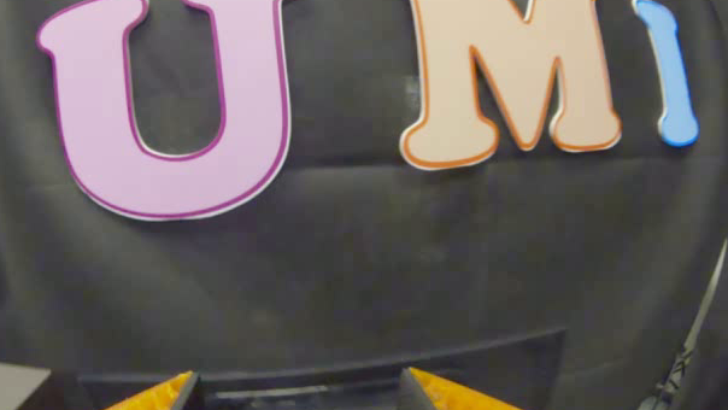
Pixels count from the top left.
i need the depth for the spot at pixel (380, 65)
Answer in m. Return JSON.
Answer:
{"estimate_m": 0.373}
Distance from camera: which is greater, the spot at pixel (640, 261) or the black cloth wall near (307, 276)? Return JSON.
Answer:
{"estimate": "spot at pixel (640, 261)"}
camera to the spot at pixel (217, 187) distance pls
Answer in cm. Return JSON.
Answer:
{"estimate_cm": 36.8}
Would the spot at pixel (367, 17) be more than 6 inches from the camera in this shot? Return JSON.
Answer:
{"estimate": true}
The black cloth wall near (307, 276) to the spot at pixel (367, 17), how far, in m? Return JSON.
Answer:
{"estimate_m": 0.315}
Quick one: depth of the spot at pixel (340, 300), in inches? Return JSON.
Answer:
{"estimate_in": 16.3}
